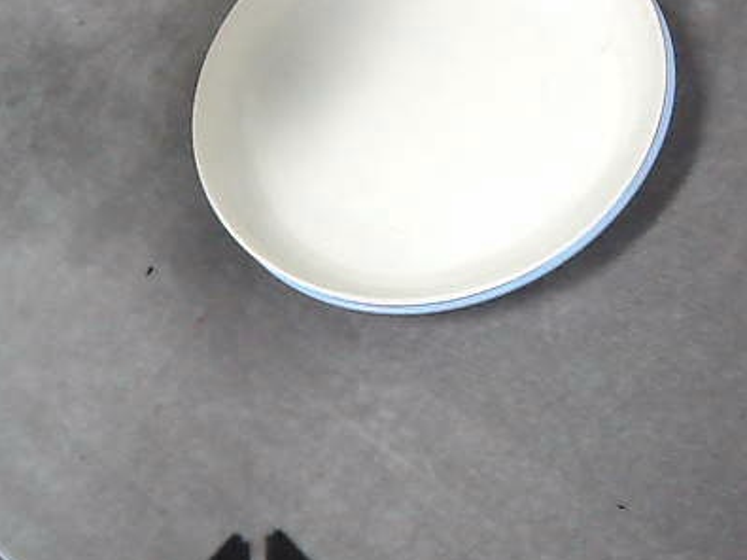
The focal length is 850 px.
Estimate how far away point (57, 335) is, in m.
0.437
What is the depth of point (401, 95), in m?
0.404
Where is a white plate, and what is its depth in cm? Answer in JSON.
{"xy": [434, 105], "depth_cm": 39.7}
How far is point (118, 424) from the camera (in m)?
0.407
